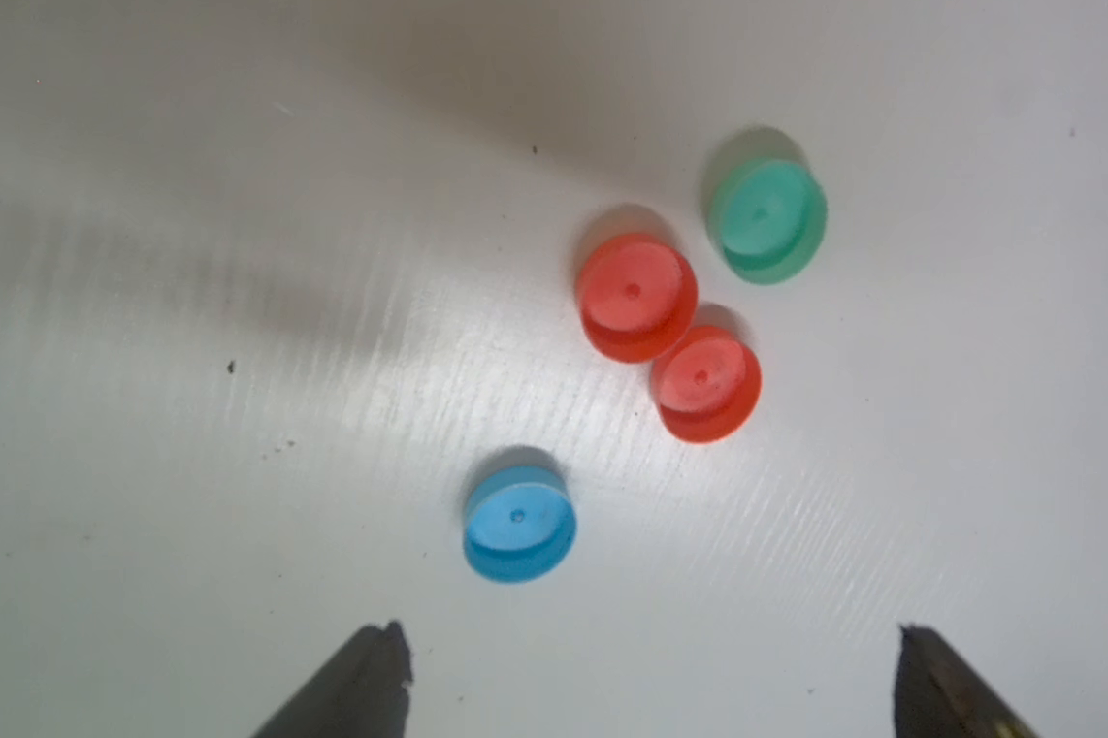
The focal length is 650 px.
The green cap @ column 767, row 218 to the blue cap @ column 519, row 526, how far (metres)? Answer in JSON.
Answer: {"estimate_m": 0.090}
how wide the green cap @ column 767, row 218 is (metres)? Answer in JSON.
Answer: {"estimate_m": 0.027}
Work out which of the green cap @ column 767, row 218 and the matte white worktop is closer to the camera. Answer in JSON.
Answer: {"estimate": "matte white worktop"}
